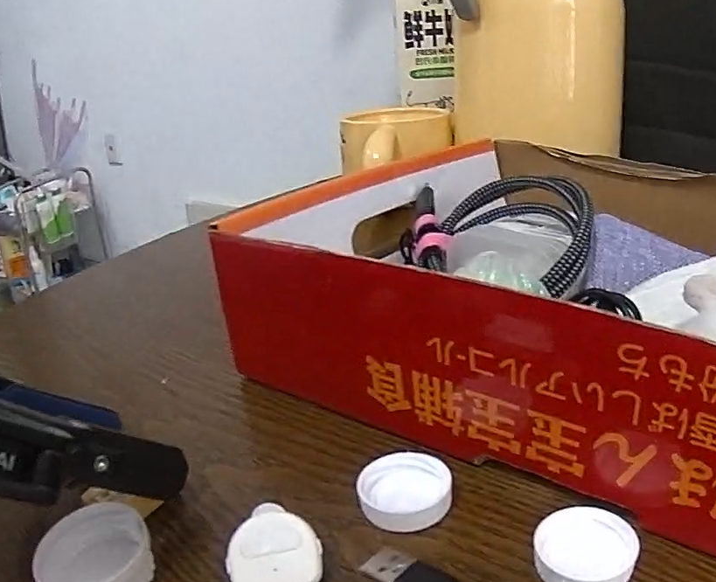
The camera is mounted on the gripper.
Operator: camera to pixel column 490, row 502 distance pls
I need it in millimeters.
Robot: 199 mm
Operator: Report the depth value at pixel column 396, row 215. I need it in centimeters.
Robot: 36 cm
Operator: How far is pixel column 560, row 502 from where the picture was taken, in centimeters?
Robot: 19 cm
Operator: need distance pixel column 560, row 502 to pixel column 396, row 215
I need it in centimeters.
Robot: 20 cm
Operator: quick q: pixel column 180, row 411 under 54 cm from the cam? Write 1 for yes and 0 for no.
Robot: 1
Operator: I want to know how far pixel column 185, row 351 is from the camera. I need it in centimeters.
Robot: 34 cm
